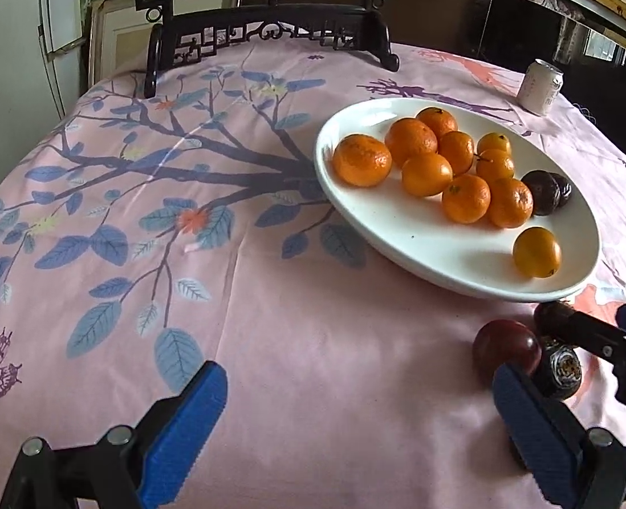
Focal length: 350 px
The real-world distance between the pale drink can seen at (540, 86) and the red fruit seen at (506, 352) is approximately 49.9 cm.
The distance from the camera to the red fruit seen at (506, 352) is 15.8 cm.
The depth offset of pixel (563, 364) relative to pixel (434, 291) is -5.4 cm.
